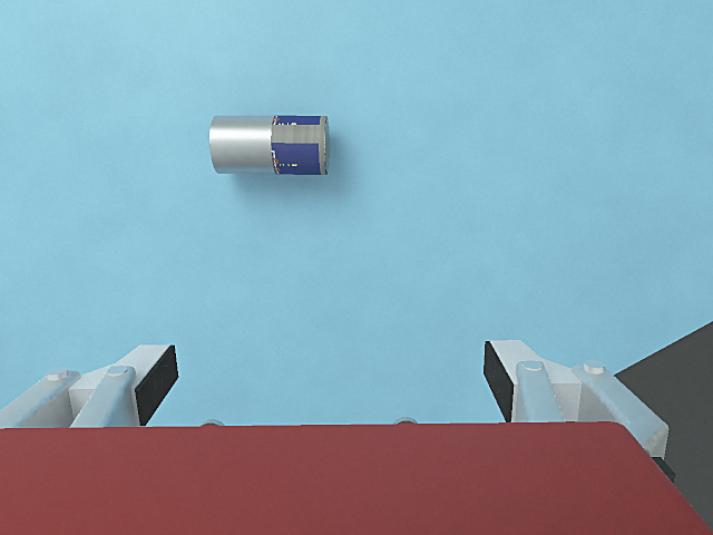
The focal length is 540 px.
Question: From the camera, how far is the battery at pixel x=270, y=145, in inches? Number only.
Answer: 9.0

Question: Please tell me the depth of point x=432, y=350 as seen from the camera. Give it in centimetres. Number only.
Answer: 27.1

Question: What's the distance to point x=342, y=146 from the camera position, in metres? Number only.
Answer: 0.254

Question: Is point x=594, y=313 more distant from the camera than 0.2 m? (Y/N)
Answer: Y.

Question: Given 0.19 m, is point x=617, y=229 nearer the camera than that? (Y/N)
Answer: N.

